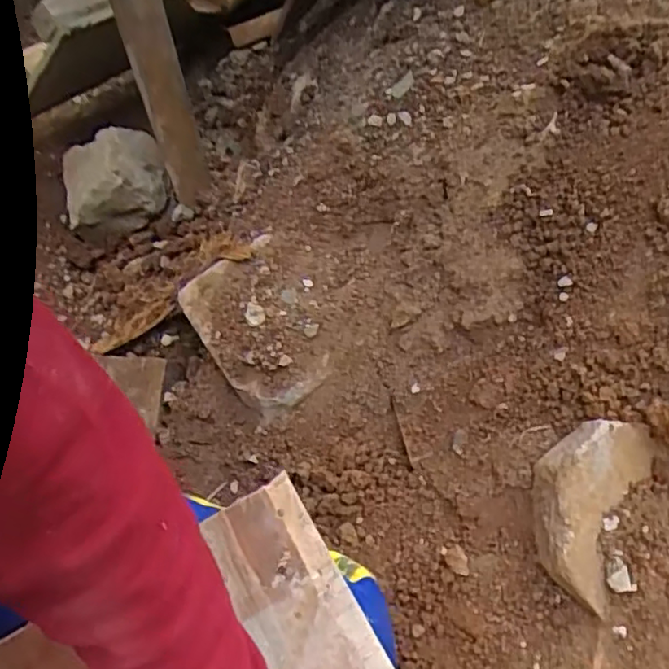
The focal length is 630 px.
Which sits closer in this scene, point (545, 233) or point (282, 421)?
point (545, 233)

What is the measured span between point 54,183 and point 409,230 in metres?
0.77

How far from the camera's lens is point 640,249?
22.63 inches

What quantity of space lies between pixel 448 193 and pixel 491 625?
0.43m

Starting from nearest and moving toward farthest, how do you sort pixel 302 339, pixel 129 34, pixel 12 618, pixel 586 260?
1. pixel 12 618
2. pixel 586 260
3. pixel 302 339
4. pixel 129 34

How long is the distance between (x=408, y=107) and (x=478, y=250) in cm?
22.6

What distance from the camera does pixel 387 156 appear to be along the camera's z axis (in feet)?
2.44

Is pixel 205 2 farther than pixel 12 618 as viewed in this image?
Yes

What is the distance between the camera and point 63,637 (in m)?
0.33

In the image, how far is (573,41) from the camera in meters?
0.67

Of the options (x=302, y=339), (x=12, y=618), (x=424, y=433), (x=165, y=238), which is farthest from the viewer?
(x=165, y=238)

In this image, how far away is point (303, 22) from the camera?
1.16 meters

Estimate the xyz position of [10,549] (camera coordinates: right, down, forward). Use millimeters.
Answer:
(-156, 104, 304)

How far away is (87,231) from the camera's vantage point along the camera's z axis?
106.6 centimetres

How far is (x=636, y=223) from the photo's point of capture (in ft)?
1.90

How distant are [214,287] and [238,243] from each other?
0.07m

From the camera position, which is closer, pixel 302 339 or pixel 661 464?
pixel 661 464

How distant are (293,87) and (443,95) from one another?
10.87 inches

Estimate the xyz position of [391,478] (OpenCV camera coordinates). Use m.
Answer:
(0.060, 0.150, 0.659)

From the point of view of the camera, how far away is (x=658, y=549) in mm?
492

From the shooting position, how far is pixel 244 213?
2.865 feet

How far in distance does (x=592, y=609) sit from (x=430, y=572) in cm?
14.5

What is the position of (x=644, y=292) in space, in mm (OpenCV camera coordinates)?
(274, -37, 559)
